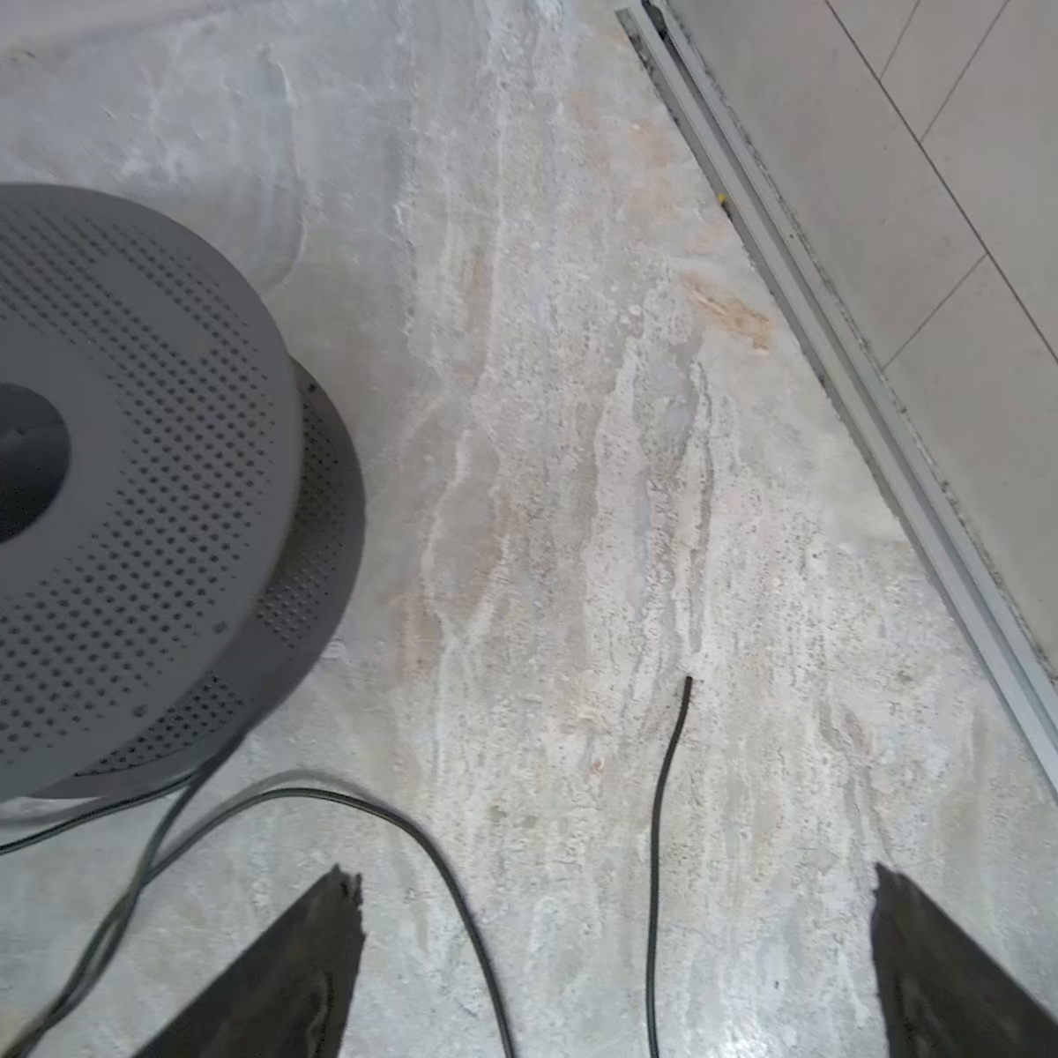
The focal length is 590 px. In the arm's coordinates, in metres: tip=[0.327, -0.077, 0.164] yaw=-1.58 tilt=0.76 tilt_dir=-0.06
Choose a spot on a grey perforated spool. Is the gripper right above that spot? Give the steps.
Grey perforated spool: at (51, 409)
Where the gripper would land: (583, 819)
Error right in the image ≈ -0.183 m
Error up in the image ≈ 0.130 m
Image right, in the arm's axes = (cos(yaw), sin(yaw)) = (cos(-1.58), sin(-1.58)) = (-0.009, -1.000)
Image up, in the arm's axes = (-sin(yaw), cos(yaw)) = (1.000, -0.009)
Move = error right × image right + error up × image up = -0.183 × (-0.009, -1.000) + 0.130 × (1.000, -0.009) = (0.132, 0.182) m
New position = tip + move = (0.327, -0.077) + (0.132, 0.182) = (0.459, 0.105) m
Distance to move = √(0.132² + 0.182²) = 0.225 m
Lined up (within 0.02 m)? 0.225 ≥ 0.02, so no
